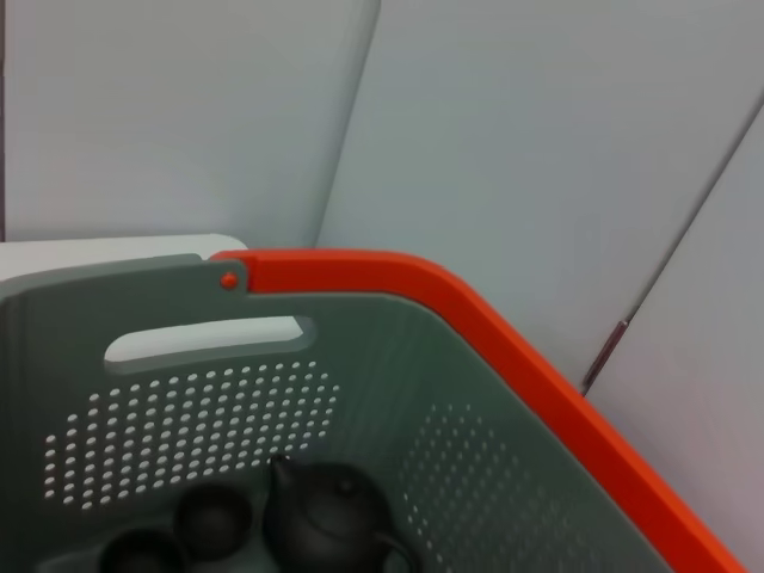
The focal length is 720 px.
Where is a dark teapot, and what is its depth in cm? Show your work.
Pixel: (327, 519)
Endpoints: (264, 513), (390, 513)
Apparent span = 390 - 264 = 126 px
Actual span ≈ 7.9 cm
Distance from the camera = focal length × actual span / apparent span = 720 × 7.9 / 126 = 45.1 cm
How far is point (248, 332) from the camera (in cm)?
61.2
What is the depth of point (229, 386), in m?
0.41
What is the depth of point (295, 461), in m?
0.48
